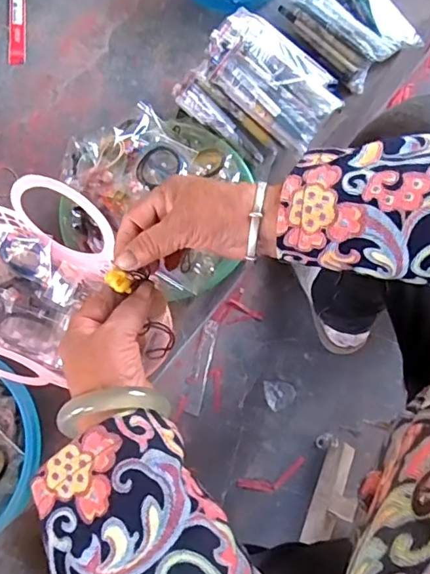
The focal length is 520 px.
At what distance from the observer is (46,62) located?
0.78 metres

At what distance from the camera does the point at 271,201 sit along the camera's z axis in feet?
1.20

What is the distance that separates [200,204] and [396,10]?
640 millimetres

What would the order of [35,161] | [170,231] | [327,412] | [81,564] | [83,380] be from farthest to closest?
[327,412] > [35,161] > [170,231] > [83,380] > [81,564]

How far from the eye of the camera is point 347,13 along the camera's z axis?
76.0 centimetres

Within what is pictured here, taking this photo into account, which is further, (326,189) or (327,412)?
(327,412)

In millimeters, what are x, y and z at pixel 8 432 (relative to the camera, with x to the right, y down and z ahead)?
(-231, 162, 571)

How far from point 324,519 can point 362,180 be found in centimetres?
54.9

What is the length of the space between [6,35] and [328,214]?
2.300ft

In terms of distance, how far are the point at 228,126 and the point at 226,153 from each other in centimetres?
3.7

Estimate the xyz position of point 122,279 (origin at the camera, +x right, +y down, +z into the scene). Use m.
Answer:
(-0.069, -0.006, 0.383)

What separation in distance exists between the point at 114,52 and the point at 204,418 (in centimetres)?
58.7

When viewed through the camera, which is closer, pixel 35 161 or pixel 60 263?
pixel 60 263

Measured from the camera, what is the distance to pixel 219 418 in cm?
80.3

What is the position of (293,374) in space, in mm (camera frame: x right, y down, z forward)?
(121, 136, 832)

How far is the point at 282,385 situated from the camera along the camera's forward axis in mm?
825

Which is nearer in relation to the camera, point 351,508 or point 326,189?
point 326,189

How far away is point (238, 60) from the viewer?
2.041 feet

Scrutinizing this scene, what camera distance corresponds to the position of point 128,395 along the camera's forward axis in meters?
0.33

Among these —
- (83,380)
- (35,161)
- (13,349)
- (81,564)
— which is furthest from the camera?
(35,161)

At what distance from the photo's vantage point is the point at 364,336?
79.3cm

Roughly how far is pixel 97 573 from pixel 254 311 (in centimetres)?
60.4

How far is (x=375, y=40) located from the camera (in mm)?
735
